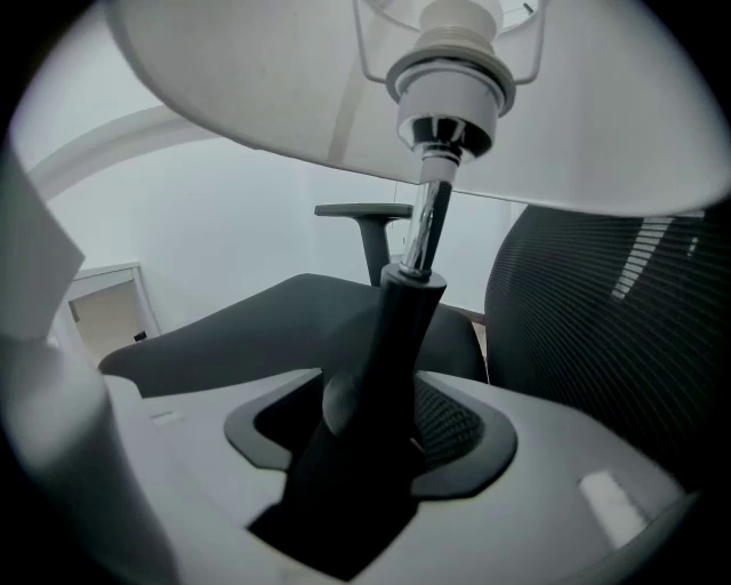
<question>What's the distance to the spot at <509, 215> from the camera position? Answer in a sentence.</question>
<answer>It's roughly 71.9 centimeters from the lens.</answer>
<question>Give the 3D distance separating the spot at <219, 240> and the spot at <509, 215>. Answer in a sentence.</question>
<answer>That's roughly 150.0 centimeters.</answer>
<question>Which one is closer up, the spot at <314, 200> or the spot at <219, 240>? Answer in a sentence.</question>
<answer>Pretty sure it's the spot at <219, 240>.</answer>
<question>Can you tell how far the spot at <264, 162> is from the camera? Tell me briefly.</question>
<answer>Looks like 73.4 centimeters.</answer>
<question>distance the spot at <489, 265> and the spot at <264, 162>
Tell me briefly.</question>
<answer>141.1 centimeters</answer>
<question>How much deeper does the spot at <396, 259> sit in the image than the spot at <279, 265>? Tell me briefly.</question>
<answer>32.7 centimeters, approximately.</answer>
